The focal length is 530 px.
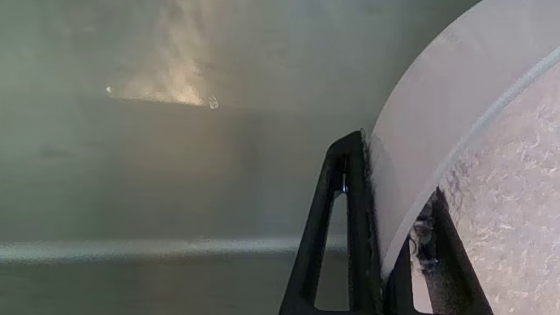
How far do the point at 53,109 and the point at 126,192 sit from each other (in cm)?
7.8

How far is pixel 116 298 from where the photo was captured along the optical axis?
38.3cm

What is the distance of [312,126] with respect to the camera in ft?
1.43

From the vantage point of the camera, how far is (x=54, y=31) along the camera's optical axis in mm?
344

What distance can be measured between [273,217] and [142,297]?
122mm

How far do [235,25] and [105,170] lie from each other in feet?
0.46

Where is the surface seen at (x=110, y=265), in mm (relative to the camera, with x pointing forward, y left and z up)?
(407, 127, -82)

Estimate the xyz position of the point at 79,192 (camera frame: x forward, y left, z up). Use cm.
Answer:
(38.7, 14.3, -2.5)

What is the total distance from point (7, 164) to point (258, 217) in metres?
0.19

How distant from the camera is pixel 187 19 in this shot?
1.222 feet

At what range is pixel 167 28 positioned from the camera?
369 mm

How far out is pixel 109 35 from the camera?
357mm

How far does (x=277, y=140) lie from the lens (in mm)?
429

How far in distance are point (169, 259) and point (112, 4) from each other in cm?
19.5

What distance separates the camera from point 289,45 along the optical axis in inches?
15.96

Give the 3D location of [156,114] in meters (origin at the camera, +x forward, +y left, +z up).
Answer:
(0.388, 0.088, 0.030)

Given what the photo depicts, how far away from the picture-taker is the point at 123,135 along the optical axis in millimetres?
385

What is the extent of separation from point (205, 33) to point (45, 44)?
0.338 feet
